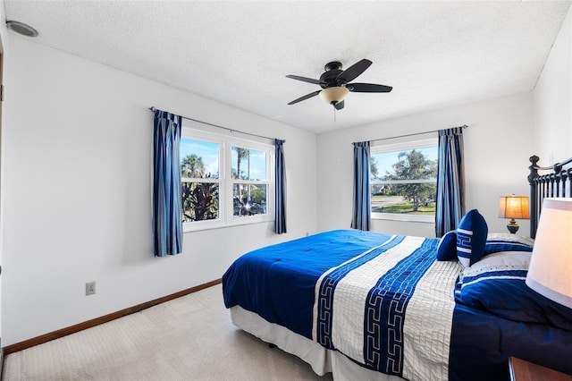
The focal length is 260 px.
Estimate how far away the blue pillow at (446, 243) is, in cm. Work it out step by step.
Opposite edges: (449, 231), (449, 261)
Real span ~ 24.3 cm
Span in pixels = 261 - 231 = 30 px
Depth = focal length * real span / span in pixels = 260 * 24.3 / 30 = 210.6 cm
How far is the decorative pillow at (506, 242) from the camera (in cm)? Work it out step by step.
Opposite edges: (485, 244), (533, 241)
Real span ~ 36.0 cm
Span in pixels = sqrt((533 - 485)**2 + (244 - 241)**2) = 48 px
Depth = focal length * real span / span in pixels = 260 * 36.0 / 48 = 195.0 cm
